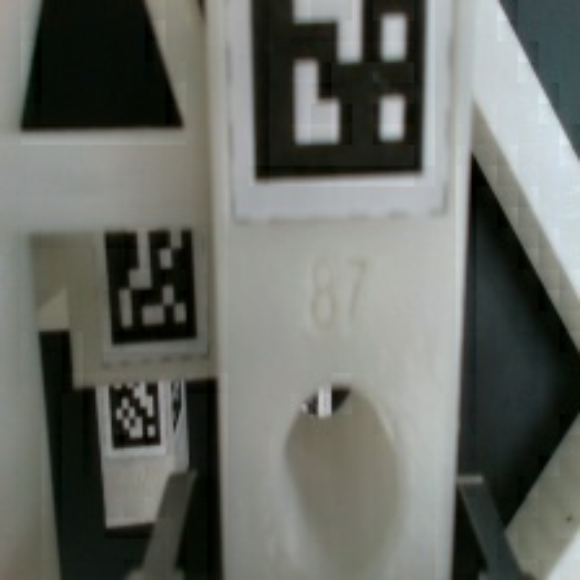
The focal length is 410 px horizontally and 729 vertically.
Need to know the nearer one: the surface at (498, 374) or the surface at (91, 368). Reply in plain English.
Pretty sure it's the surface at (91, 368).
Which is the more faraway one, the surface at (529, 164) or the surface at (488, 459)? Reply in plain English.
the surface at (488, 459)
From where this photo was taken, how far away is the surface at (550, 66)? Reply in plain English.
The camera is 188 millimeters from the surface at (550, 66).
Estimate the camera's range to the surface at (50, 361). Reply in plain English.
Roughly 198 millimeters from the viewpoint.
